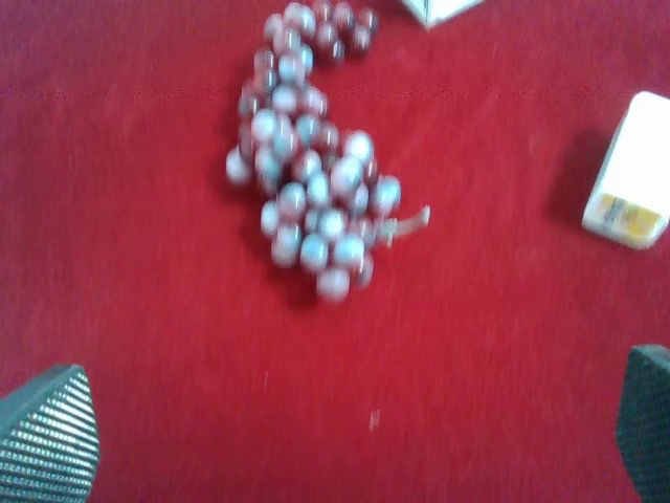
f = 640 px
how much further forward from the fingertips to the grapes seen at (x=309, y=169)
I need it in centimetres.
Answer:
26.7 centimetres
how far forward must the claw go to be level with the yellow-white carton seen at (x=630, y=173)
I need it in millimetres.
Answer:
273 millimetres
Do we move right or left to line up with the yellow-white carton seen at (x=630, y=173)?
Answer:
Right
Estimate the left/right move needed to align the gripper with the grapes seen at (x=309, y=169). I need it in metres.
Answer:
Left 0.017 metres
